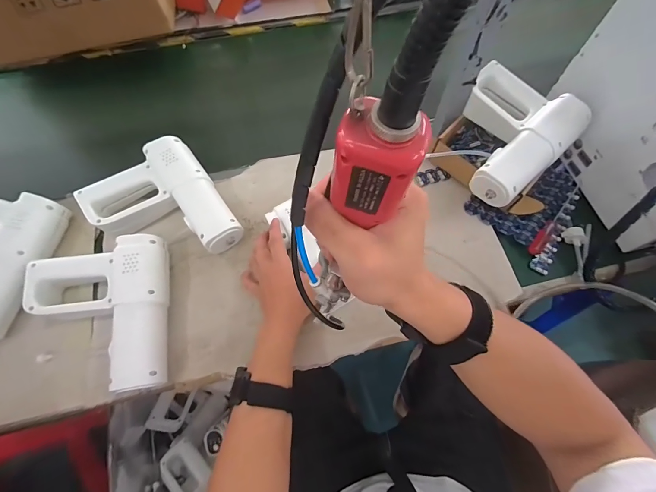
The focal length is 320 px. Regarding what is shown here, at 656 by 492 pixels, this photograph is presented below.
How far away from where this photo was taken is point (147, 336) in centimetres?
43.1

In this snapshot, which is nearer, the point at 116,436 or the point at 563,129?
the point at 563,129

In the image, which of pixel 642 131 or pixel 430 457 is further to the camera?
pixel 430 457

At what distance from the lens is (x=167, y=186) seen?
0.514m

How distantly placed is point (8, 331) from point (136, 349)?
0.712ft

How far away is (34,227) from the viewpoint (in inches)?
19.17

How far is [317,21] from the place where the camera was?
0.804 meters

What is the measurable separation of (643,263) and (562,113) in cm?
32.2

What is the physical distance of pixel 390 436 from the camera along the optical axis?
1.905ft

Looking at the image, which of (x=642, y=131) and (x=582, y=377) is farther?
(x=642, y=131)

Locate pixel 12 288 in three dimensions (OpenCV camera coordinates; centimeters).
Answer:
(-45.6, 6.1, 47.0)

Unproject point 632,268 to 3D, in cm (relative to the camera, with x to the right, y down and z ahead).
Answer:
(56.0, 4.1, 59.4)

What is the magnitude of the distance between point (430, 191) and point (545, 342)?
334mm

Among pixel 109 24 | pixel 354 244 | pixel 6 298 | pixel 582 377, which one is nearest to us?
pixel 354 244

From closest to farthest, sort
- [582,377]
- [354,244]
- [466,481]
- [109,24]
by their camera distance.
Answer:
[354,244] → [582,377] → [466,481] → [109,24]

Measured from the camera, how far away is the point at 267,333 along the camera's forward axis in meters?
0.415

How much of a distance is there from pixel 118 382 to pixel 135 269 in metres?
0.145

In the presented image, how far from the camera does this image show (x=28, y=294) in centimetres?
45.3

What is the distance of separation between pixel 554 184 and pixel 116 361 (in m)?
0.729

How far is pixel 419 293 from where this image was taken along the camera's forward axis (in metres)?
0.228

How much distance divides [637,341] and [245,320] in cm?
142.3

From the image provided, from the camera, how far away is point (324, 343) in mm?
472

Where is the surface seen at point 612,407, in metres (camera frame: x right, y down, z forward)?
(0.236, 0.134, 0.269)
